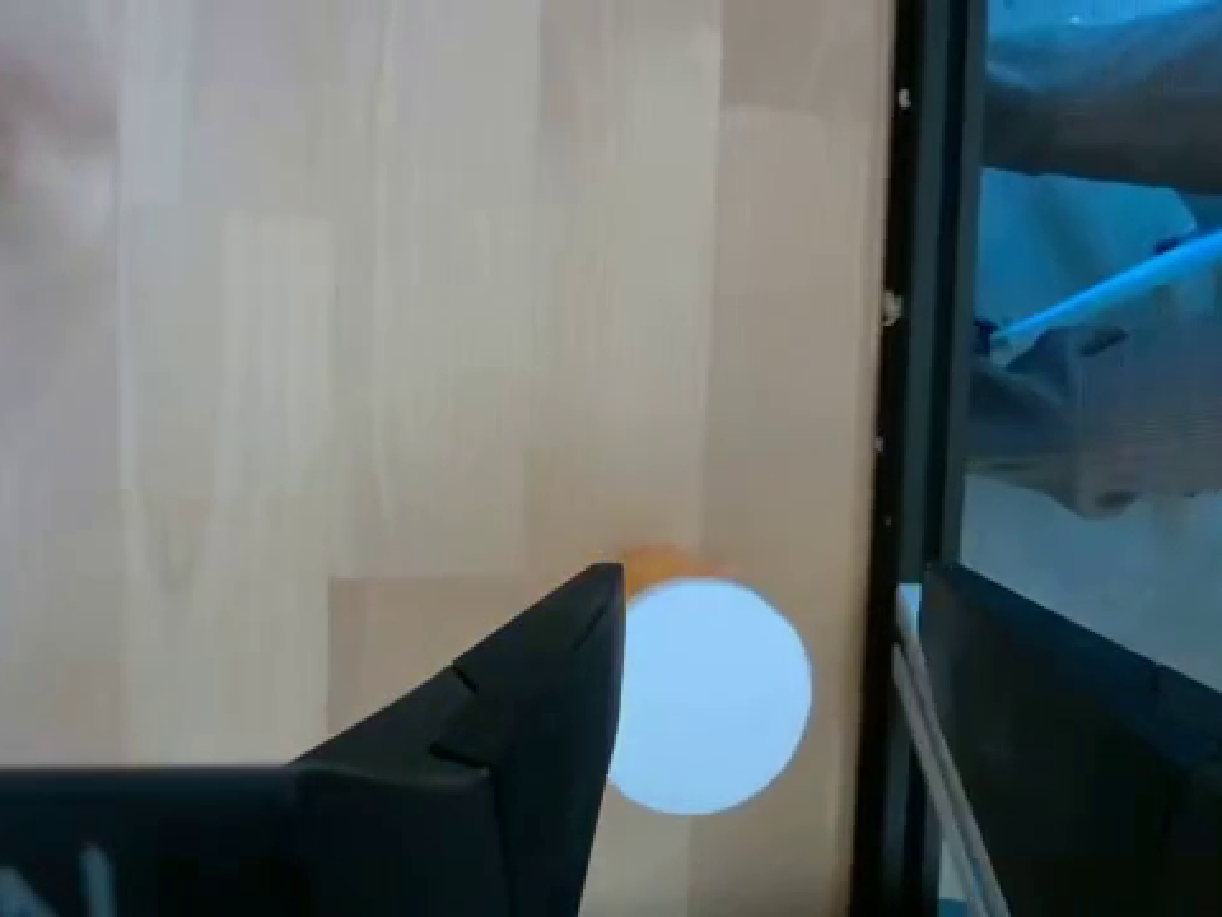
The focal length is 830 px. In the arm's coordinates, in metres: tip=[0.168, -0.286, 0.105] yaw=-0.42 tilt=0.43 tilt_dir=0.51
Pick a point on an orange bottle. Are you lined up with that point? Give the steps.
Orange bottle: at (701, 694)
Going straight down, the gripper lands at: (686, 568)
Offset right in the image ≈ 0.003 m
Offset up in the image ≈ -0.023 m
Image right, in the arm's axes = (cos(yaw), sin(yaw)) = (cos(-0.42), sin(-0.42)) = (0.913, -0.408)
Image up, in the arm's axes = (-sin(yaw), cos(yaw)) = (0.408, 0.913)
Move = offset right × image right + offset up × image up = 0.003 × (0.913, -0.408) + (-0.023) × (0.408, 0.913) = (-0.007, -0.022) m
New position = tip + move = (0.168, -0.286) + (-0.007, -0.022) = (0.161, -0.308) m
Distance to move = √((-0.007)² + (-0.022)²) = 0.023 m
Lined up (within 0.02 m)? 0.023 ≥ 0.02, so no
